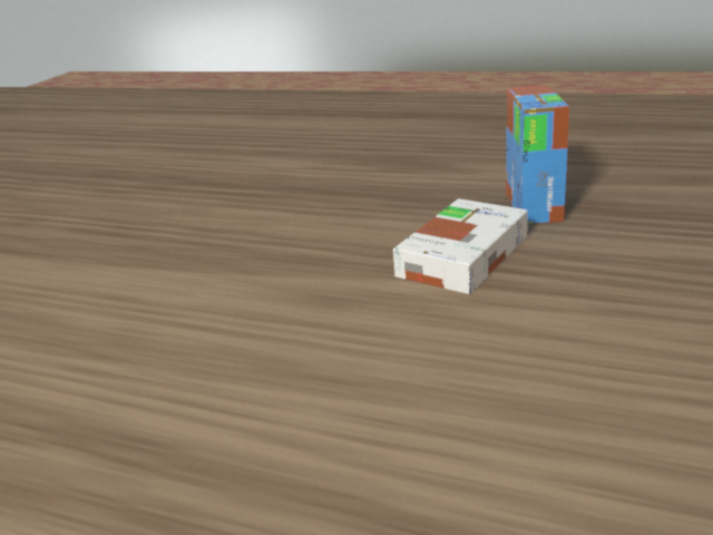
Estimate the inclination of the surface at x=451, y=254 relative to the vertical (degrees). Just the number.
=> 88
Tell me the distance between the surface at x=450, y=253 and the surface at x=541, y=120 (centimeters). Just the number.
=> 11.3
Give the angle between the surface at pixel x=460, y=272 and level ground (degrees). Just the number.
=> 90
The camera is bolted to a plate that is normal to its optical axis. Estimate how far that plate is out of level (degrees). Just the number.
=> 63
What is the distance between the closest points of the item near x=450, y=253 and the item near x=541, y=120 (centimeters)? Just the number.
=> 1.6
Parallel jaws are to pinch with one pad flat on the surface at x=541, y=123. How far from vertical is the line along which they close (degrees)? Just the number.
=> 90
